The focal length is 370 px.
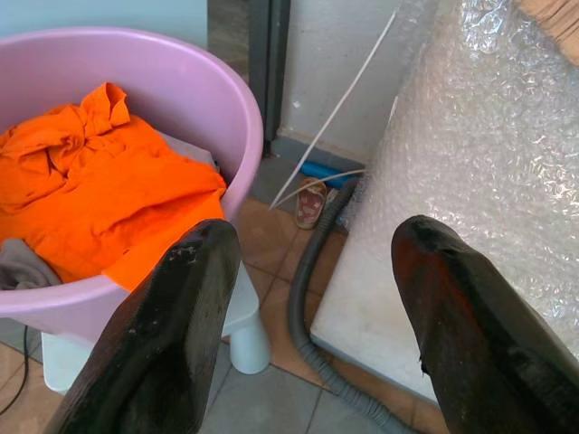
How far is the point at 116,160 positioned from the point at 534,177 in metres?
0.366

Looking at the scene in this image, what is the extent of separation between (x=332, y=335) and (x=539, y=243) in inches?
20.21

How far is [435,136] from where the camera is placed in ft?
0.877

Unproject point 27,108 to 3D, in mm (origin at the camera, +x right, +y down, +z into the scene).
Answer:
(-298, -119, 409)

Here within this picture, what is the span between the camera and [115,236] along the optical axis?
30.5cm

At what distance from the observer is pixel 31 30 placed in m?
0.402

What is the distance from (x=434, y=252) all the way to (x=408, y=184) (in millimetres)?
242

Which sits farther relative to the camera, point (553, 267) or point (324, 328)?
point (324, 328)

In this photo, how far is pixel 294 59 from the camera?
907 millimetres

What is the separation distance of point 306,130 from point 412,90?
2.571 ft

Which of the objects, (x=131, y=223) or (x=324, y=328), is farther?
(x=324, y=328)

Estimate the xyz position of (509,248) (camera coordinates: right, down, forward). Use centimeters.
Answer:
(17.3, 2.7, 29.1)

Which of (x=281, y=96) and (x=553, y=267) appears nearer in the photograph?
(x=553, y=267)

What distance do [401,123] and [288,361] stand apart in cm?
65.6

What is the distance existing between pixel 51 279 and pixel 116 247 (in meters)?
0.066

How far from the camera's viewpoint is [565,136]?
21.9cm

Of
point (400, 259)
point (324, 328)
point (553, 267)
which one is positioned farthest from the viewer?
point (324, 328)

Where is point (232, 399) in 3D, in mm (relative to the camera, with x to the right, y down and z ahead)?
(-126, 383, 756)

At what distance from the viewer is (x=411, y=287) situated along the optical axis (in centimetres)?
9.3

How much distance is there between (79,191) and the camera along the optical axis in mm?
343

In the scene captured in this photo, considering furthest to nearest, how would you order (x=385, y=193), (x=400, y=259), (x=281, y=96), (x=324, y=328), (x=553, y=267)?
(x=281, y=96)
(x=324, y=328)
(x=385, y=193)
(x=553, y=267)
(x=400, y=259)

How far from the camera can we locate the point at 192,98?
16.73 inches

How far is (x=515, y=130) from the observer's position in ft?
0.758
